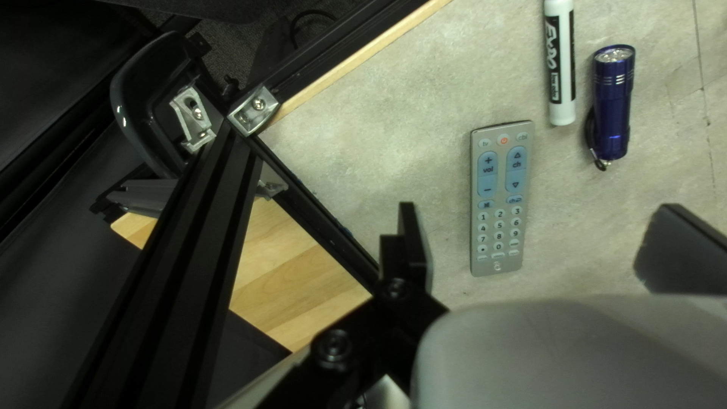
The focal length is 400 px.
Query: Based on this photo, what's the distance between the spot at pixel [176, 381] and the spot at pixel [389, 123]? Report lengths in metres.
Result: 0.225
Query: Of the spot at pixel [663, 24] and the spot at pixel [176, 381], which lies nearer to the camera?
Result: spot at pixel [176, 381]
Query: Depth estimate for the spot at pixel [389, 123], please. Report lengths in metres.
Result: 0.310
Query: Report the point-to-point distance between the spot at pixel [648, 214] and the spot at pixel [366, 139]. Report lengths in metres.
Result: 0.294
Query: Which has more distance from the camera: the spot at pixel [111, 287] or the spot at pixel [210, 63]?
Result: spot at pixel [210, 63]
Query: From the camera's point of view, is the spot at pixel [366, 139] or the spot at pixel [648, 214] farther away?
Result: spot at pixel [648, 214]
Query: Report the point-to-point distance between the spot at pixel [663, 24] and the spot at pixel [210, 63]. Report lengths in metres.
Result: 1.104
